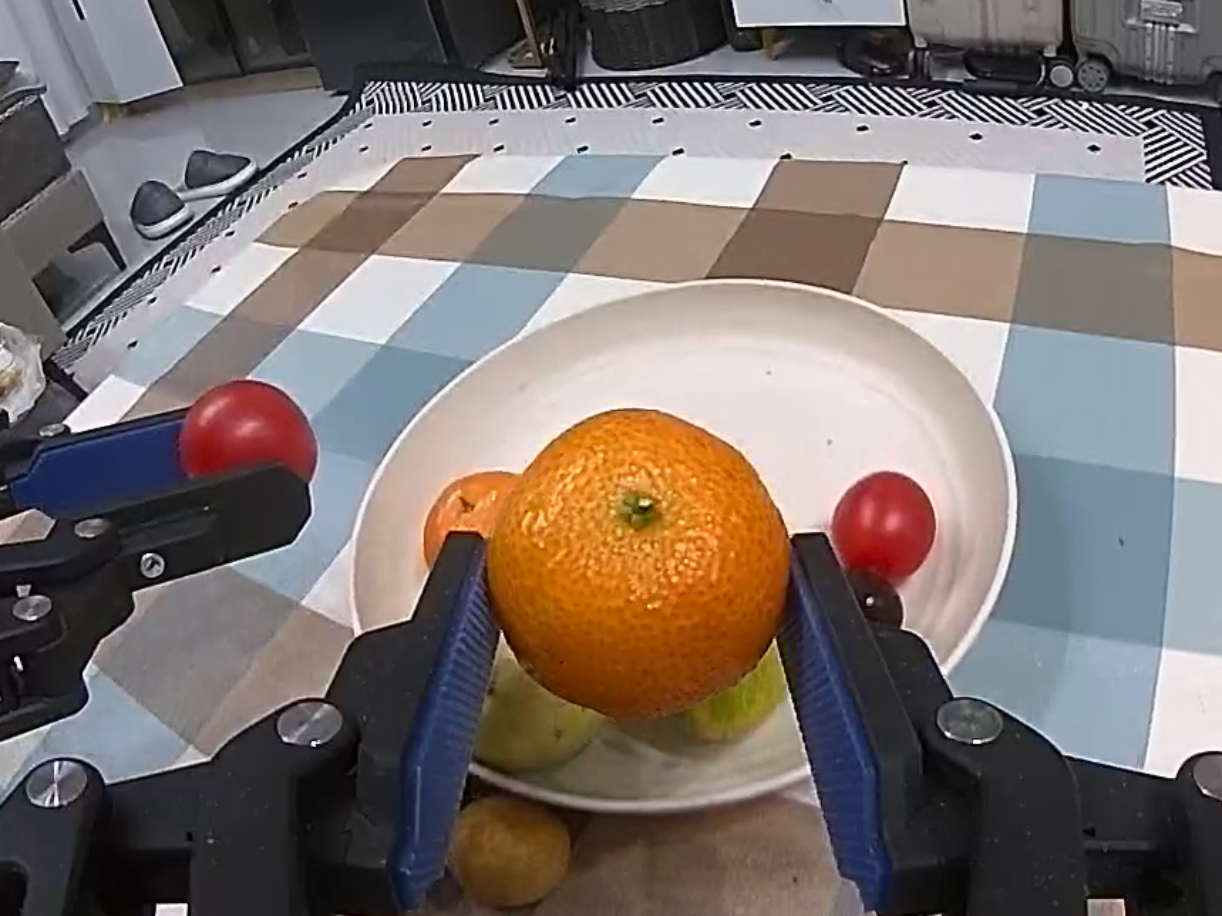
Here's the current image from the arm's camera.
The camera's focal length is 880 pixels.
> Measuring horizontal pixel position from the image's left edge, is the red tomato located at [881, 522] farther from that edge than the orange located at [636, 548]? Return JSON.
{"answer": "yes"}
> If the orange located at [636, 548] and the red tomato located at [881, 522] were packed in a box in reverse order from how the photo shows them, which side would the orange located at [636, 548] be on, left or right? Return JSON.
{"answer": "right"}
> If the arm drove the camera straight at either of the red tomato located at [881, 522] or the orange located at [636, 548] at the same speed, which would leave less time to stop before impact? Return JSON.
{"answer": "the orange"}
> Is the claim 'the orange located at [636, 548] is nearer the camera than the red tomato located at [881, 522]' false? Return JSON.
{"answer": "no"}
